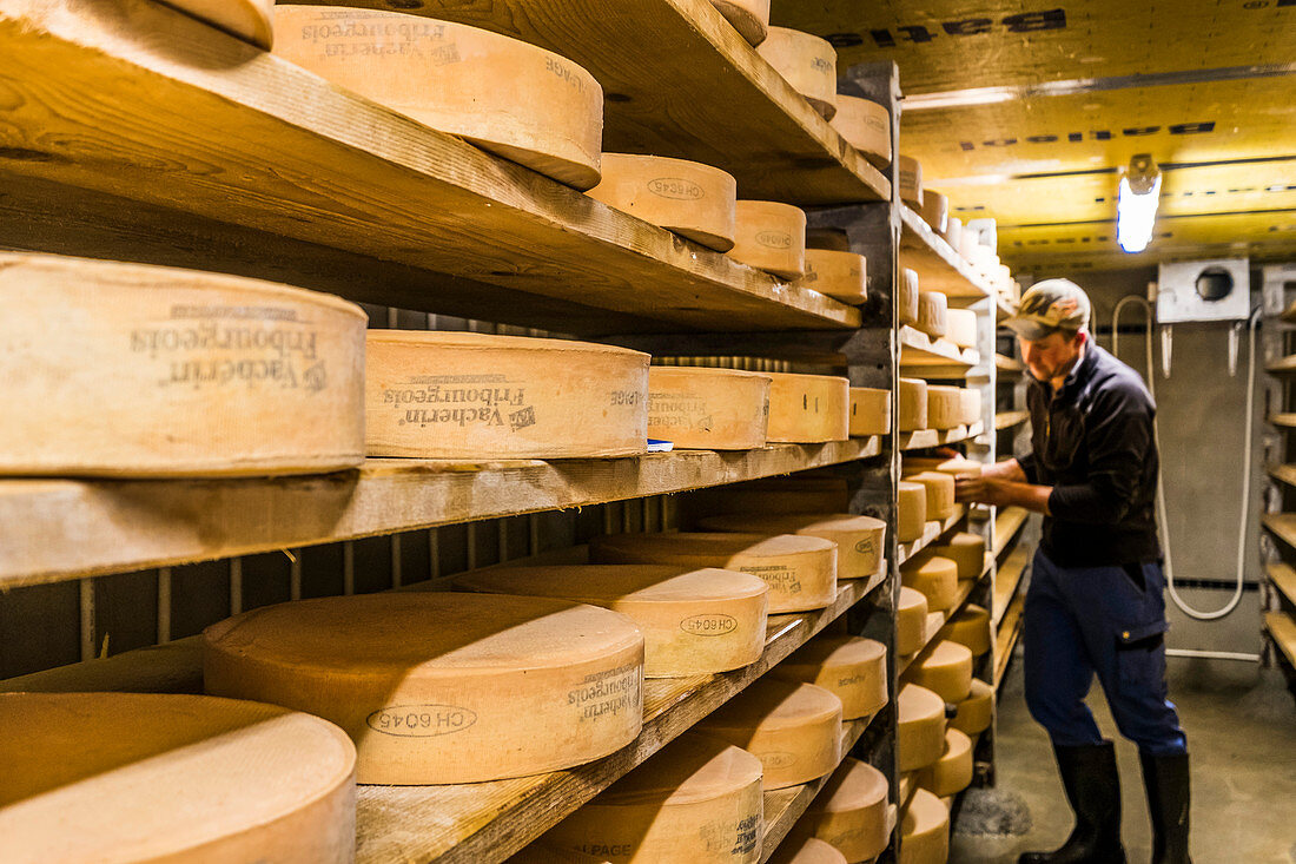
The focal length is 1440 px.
* **extra depth of the man at (1092, 575) over point (455, 551):** 1.2m.
* **Euclidean distance the black rubber boot at (1089, 808) to the blue work trousers at (1103, 648):** 0.5m.
* **farther one between the black rubber boot at (1089, 808) and point (569, 105):** The black rubber boot at (1089, 808).
* **the blue work trousers depth:** 4.1m.
* **the camouflage cap at (1050, 309) compared to point (511, 444), nearer:** Point (511, 444).
* **the man at (1092, 575) ↔ the camouflage cap at (1050, 309) distance:** 0.8m.
* **point (248, 499) z-depth:** 1.8m.
* **point (455, 551) to point (569, 105) dist:** 1.1m.
